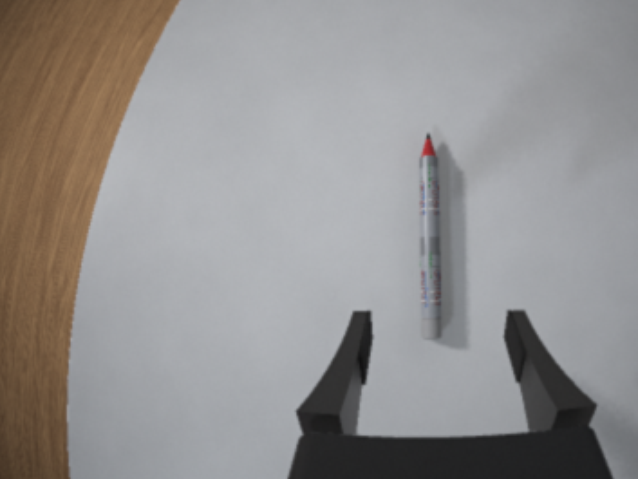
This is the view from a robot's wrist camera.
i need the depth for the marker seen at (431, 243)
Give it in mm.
243 millimetres
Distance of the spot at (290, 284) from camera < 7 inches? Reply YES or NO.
NO
